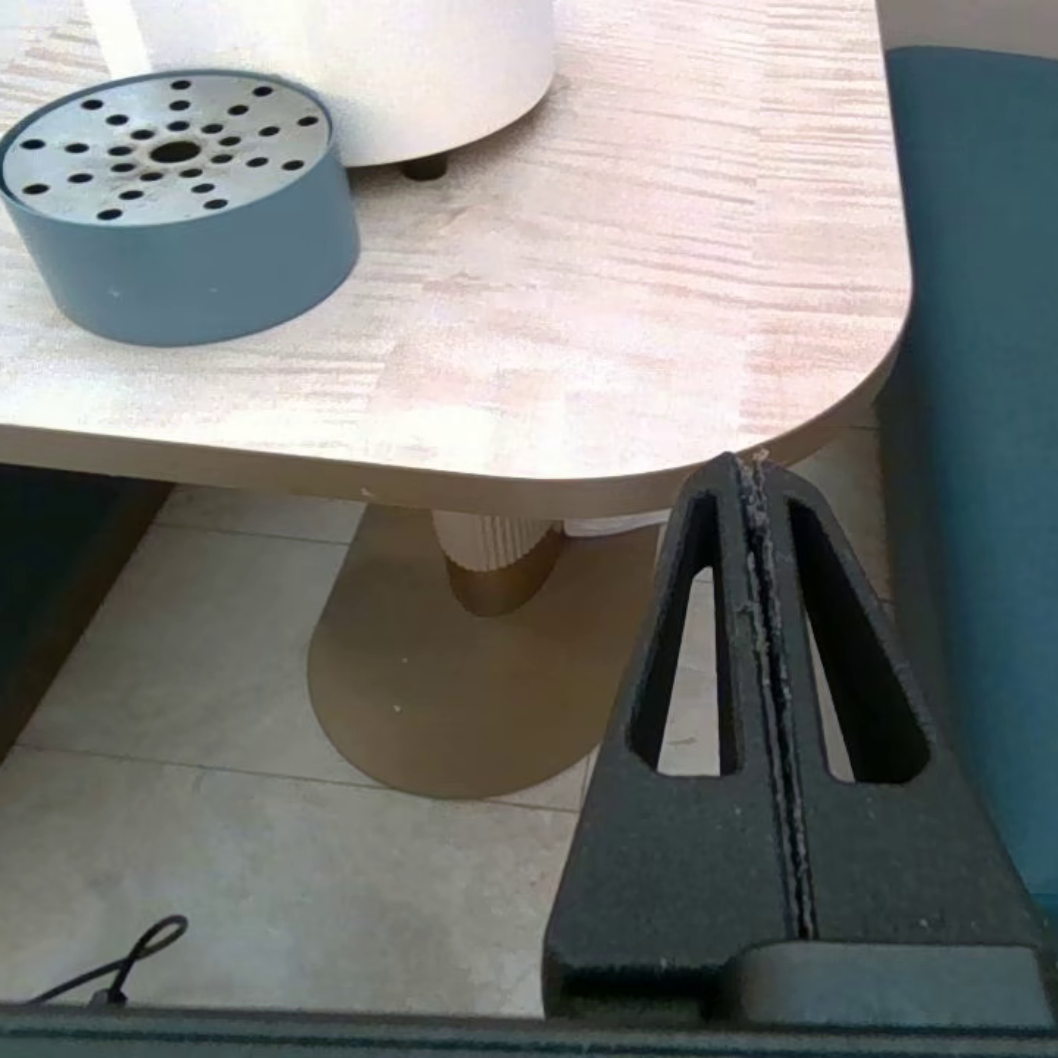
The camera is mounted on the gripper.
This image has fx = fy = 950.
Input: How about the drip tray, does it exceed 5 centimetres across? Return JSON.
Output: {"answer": true}
